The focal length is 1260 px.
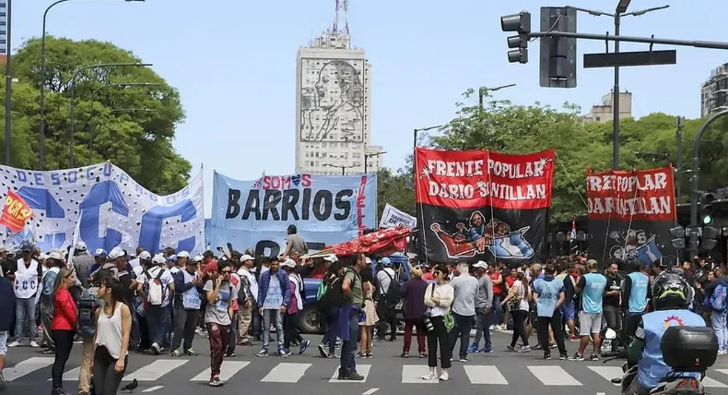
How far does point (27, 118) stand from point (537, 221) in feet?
147

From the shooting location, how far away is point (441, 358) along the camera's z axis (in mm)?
17484

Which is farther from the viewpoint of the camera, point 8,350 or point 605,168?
point 605,168

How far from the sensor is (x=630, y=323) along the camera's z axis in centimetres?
948

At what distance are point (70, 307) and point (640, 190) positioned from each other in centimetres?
1606

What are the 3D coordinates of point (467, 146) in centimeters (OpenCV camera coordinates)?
(476, -233, 5809)

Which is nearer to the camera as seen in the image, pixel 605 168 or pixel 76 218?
pixel 76 218

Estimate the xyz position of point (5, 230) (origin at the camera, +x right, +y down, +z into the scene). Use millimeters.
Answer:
(-7443, 686, 26188)

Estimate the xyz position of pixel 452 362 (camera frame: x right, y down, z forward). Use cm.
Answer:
(144, 269, 2064)

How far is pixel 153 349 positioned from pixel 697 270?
12.8 meters

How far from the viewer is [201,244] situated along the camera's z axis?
98.1 feet

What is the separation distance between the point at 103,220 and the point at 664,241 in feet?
40.1

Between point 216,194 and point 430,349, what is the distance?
13852 mm

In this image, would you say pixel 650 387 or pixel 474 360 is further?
pixel 474 360

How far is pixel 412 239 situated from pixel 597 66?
2730cm

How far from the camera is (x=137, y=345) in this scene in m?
22.2

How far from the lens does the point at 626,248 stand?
87.6 ft

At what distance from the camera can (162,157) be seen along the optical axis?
255 ft

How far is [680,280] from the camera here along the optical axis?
875cm

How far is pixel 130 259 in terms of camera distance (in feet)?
76.6

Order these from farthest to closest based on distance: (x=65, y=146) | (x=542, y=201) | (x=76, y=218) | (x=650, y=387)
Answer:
1. (x=65, y=146)
2. (x=76, y=218)
3. (x=542, y=201)
4. (x=650, y=387)

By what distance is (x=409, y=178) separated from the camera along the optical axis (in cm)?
7406

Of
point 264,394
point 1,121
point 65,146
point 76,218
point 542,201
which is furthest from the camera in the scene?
point 65,146
